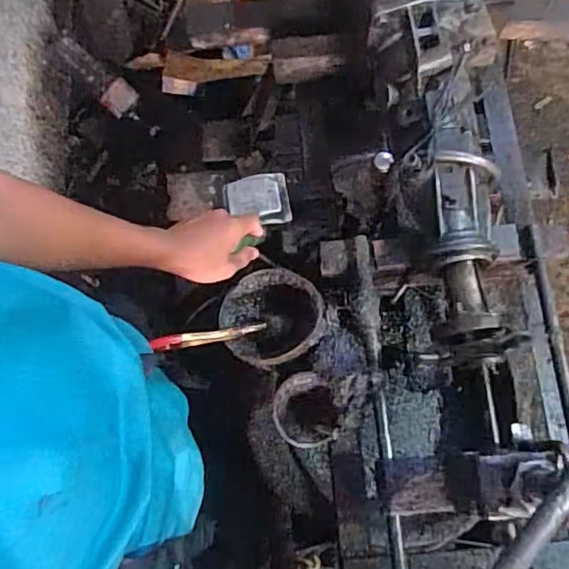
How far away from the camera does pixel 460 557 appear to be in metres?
0.649

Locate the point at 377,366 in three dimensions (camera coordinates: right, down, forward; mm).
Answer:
(105, 92, 654)

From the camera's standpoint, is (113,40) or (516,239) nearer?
(516,239)

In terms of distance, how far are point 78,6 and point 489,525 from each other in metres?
1.513

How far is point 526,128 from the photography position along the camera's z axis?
58.84 inches

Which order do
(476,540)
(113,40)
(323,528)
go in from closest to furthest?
(476,540) < (323,528) < (113,40)

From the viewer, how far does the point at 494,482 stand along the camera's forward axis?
1.649 ft

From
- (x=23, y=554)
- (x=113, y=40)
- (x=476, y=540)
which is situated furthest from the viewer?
(x=113, y=40)

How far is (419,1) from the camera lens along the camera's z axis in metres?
0.677

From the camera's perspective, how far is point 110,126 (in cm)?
153.3

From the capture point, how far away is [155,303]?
132.3cm

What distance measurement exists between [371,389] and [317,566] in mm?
703

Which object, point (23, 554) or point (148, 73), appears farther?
point (148, 73)

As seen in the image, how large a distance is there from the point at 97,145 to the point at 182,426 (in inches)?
46.80

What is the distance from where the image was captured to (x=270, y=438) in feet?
3.481

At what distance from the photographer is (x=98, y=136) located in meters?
1.531

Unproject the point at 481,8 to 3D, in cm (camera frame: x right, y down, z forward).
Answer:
(23.2, -32.6, 68.4)

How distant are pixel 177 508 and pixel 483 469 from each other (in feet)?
0.897

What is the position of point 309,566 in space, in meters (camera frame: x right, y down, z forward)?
(0.052, 0.579, 1.183)

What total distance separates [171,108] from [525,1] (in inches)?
35.98

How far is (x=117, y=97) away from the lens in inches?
59.90

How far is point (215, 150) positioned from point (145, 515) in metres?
0.976

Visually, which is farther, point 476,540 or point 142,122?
point 142,122
